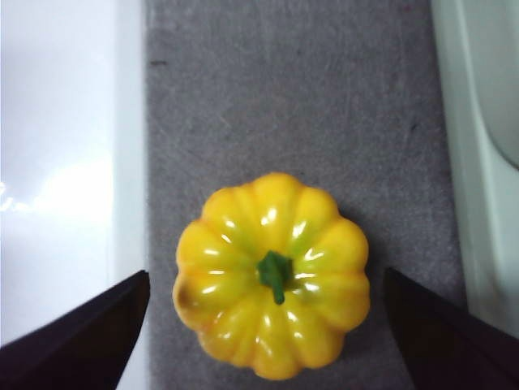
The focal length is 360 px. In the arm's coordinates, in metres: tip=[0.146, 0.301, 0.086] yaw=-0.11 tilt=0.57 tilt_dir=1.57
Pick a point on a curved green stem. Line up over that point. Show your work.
Curved green stem: at (274, 268)
Spot straight below the gripper: (269, 281)
Error right in the image ≈ 0.002 m
Error up in the image ≈ 0.004 m
Image right, in the arm's axes = (cos(yaw), sin(yaw)) = (cos(-0.11), sin(-0.11)) = (0.994, -0.110)
Image up, in the arm's axes = (-sin(yaw), cos(yaw)) = (0.110, 0.994)
Move = error right · image right + error up · image up = 0.002 · (0.994, -0.110) + 0.004 · (0.110, 0.994) = (0.002, 0.004) m
Goal = tip + move = (0.146, 0.301) + (0.002, 0.004) = (0.148, 0.305) m
Length of the move = √(0.002² + 0.004²) = 0.004 m
Lined up to begin with (within 0.02 m)? 0.004 < 0.02, so yes
